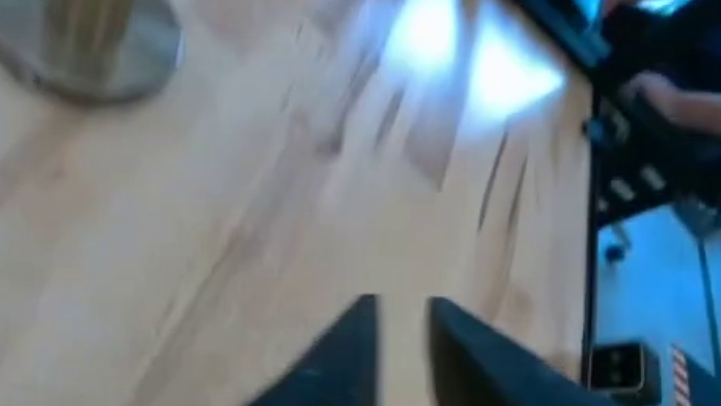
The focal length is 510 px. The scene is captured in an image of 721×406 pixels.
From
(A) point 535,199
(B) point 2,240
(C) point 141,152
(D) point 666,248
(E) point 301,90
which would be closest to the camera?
(B) point 2,240

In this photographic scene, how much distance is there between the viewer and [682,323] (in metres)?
2.064

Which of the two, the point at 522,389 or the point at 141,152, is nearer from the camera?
the point at 522,389

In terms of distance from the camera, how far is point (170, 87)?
0.293 metres

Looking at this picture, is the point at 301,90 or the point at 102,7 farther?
the point at 301,90

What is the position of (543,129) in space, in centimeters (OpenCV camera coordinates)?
(19.2, -7.7, 54.8)

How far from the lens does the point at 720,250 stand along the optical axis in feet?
8.603

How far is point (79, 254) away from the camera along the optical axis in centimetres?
22.5

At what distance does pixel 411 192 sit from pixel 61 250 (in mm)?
236

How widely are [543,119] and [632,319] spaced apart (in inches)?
62.70

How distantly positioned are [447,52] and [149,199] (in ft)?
1.103

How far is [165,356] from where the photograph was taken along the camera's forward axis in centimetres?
22.9

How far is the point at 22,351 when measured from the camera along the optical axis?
0.196 metres

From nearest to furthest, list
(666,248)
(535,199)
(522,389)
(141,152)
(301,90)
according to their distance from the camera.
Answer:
1. (522,389)
2. (141,152)
3. (301,90)
4. (535,199)
5. (666,248)

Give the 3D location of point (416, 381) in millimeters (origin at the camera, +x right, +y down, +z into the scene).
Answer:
(34, 110, 309)

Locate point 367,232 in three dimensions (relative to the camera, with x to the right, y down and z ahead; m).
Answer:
(0.004, 0.020, 0.337)

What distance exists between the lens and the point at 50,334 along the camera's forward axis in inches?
8.07

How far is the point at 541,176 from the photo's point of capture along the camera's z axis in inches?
19.91

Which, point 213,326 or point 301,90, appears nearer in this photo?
point 213,326

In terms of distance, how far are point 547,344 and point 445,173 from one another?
0.158m

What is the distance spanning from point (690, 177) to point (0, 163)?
82.4 centimetres

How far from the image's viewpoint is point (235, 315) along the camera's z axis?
10.15 inches

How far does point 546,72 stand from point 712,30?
0.661ft
